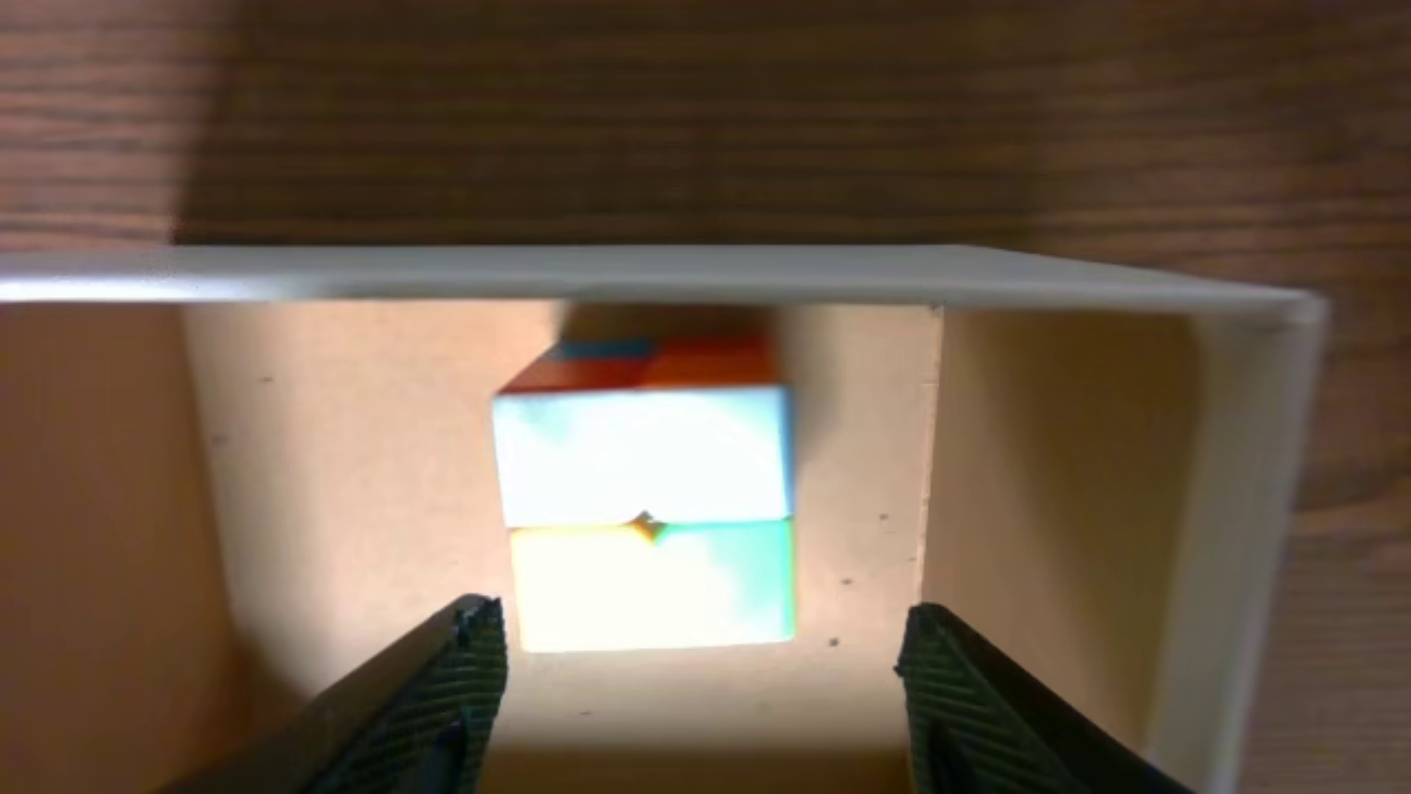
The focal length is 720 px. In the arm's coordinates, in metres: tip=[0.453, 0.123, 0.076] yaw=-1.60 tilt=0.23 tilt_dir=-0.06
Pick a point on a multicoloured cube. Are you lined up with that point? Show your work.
Multicoloured cube: at (640, 422)
Going straight down, the gripper lands at: (698, 560)
Error right in the picture ≈ -0.010 m
Error up in the picture ≈ 0.025 m
Picture right, in the arm's axes = (cos(yaw), sin(yaw)) = (cos(-1.60), sin(-1.60)) = (-0.029, -1.000)
Picture up, in the arm's axes = (-sin(yaw), cos(yaw)) = (1.000, -0.029)
Move = error right × picture right + error up × picture up = -0.010 × (-0.029, -1.000) + 0.025 × (1.000, -0.029) = (0.025, 0.009) m
Target = tip + move = (0.453, 0.123) + (0.025, 0.009) = (0.478, 0.132) m
Distance to move = √(0.025² + 0.009²) = 0.027 m
Lined up (within 0.02 m)? 0.027 ≥ 0.02, so no
